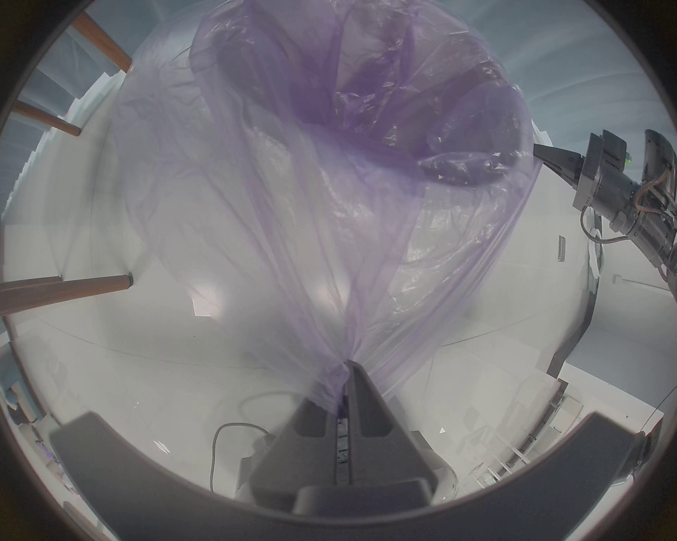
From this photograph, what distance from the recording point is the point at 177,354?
0.801 feet

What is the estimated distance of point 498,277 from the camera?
0.357m

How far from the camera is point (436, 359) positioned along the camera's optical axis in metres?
0.347

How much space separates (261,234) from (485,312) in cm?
49.8

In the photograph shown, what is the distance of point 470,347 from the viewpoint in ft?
1.203

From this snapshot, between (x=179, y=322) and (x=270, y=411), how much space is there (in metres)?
0.227

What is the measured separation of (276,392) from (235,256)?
24.3 cm

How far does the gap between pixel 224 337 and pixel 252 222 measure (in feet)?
0.616

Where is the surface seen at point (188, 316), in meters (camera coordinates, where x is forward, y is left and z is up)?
(0.236, 0.239, -0.072)

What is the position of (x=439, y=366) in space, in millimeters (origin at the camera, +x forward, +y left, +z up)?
(349, -228, -215)

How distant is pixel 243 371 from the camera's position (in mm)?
265

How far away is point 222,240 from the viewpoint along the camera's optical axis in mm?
209

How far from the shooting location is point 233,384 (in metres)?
0.265

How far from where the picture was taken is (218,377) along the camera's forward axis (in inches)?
10.25

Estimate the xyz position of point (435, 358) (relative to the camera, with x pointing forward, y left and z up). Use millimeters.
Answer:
(347, -212, -192)

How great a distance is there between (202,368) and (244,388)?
0.279 ft

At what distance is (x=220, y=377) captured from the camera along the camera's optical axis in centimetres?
26.1

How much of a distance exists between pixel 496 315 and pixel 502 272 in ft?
0.368
